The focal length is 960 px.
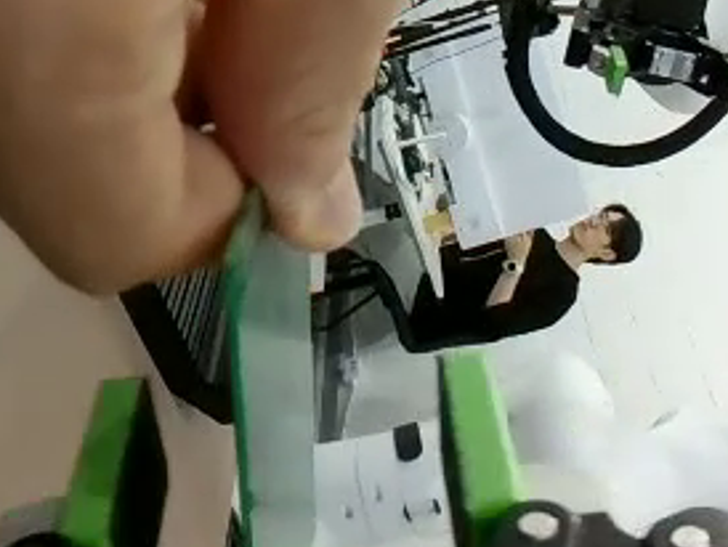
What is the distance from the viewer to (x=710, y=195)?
4369 millimetres

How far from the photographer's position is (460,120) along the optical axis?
2.576 m

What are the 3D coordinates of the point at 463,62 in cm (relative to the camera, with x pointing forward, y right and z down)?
(250.1, 26.9, -55.3)

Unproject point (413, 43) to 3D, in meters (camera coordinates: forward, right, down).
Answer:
(2.508, 0.136, -0.607)

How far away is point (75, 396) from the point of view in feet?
1.477

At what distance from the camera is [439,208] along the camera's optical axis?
2744mm

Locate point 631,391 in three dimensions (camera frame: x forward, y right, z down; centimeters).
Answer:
(366.2, 104.1, 47.4)

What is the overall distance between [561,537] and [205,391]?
0.471 meters

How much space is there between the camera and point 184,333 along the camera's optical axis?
0.551 metres

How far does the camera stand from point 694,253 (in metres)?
4.098

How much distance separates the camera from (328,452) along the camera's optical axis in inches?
36.74

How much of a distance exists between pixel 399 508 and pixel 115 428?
2.511ft

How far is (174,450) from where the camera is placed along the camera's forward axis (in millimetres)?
545

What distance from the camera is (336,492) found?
89.4cm
